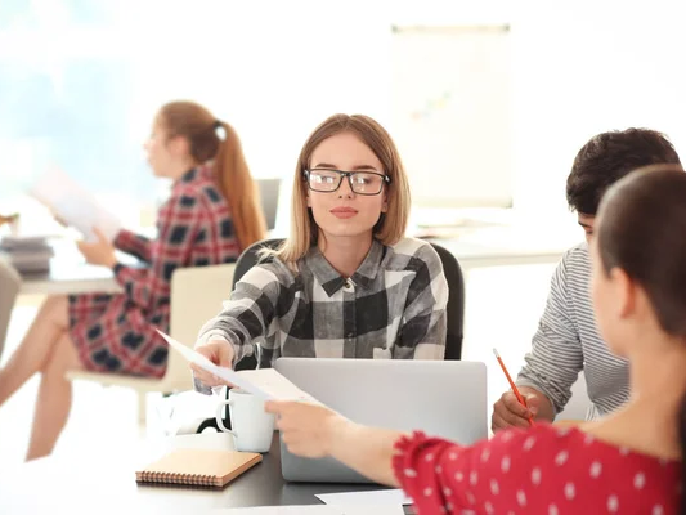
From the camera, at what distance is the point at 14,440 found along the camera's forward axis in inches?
148

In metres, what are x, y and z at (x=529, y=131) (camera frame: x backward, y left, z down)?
(-5.53, -1.06, -0.71)

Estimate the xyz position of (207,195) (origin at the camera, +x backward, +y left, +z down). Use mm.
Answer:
(-3608, 500, -231)

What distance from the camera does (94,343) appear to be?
3.60m

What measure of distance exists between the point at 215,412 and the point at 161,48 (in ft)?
11.6

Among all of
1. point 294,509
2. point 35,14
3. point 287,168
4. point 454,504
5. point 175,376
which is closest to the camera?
point 454,504

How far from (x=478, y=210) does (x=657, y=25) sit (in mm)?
1342

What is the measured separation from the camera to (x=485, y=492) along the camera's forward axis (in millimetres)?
879

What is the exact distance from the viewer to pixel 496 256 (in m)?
3.54

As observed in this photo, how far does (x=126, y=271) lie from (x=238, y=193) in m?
0.50

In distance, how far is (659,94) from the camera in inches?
197

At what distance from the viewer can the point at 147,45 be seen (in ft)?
15.6

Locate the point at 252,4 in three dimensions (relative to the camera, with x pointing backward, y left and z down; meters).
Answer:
(-5.02, 0.46, -1.30)

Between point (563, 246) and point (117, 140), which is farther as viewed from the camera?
point (117, 140)

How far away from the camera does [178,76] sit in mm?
4827

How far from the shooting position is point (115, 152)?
4537 mm

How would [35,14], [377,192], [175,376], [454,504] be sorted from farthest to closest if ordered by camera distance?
1. [35,14]
2. [175,376]
3. [377,192]
4. [454,504]

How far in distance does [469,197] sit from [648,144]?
12.5 feet

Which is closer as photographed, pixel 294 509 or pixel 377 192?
pixel 294 509

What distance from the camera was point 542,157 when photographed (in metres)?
5.55

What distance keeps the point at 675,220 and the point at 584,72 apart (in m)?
4.83

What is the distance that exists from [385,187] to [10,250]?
2225 millimetres
